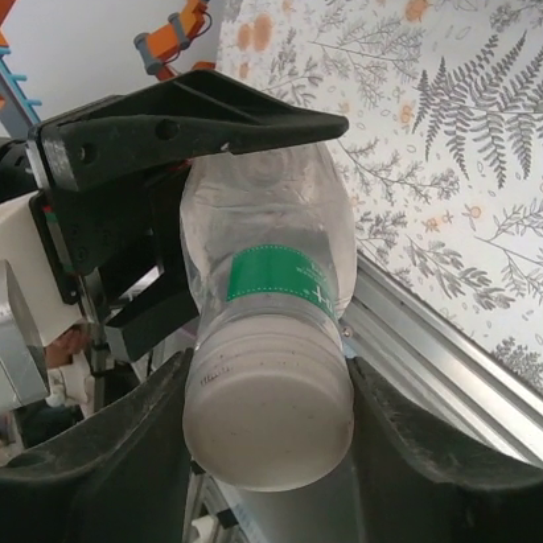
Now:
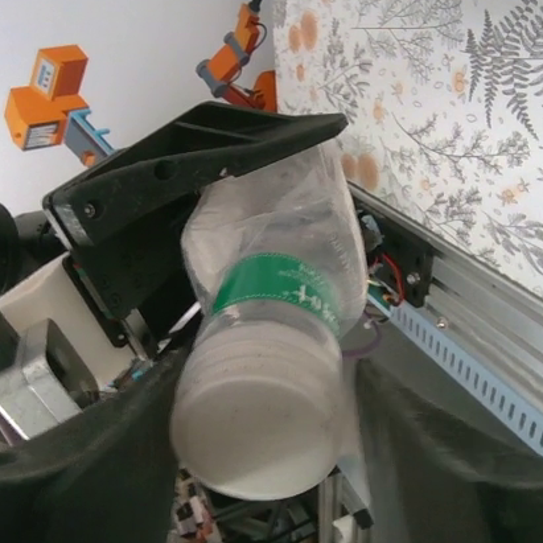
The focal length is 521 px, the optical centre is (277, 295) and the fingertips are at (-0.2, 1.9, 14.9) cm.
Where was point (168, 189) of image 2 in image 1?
[165, 150]
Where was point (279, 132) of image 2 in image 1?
[282, 120]
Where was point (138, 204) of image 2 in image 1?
[131, 158]
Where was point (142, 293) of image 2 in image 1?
[107, 252]
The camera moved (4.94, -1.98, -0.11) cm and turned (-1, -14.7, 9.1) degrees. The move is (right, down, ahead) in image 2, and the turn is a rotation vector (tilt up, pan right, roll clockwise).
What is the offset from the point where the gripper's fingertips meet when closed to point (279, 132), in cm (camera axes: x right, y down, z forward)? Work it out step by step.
Same point in image 1: (282, 120)
Lens distortion: small
Corrected for the turn = (282, 120) rotated by (1, 14.7, -9.1) degrees = (389, 95)
Disparity in x = 389 − 279 = 110 px
Pixels from centre = 389 − 277 = 112 px
Depth = (focal length × move right − pixels from centre × move ahead) ÷ disparity = (521 × 4.94 − 112 × (-0.11)) ÷ 110 = (2573.74 − (-12.32)) ÷ 110 = 2586.06 ÷ 110 = 23.5 cm
Right of the camera = (x − centre x) × depth ÷ focal length = (279 − 277) × 23.5 ÷ 521 = 0.1 cm
Down from the camera = (y − centre y) × depth ÷ focal length = (132 − 295) × 23.5 ÷ 521 = -7.4 cm
Offset = (right, down, depth) − fingertips = (0.1, -7.4, 23.5) − (-0.2, 1.9, 14.9) = (0.3, -9.3, 8.6) cm
Would the fingertips close on that exact spot? no
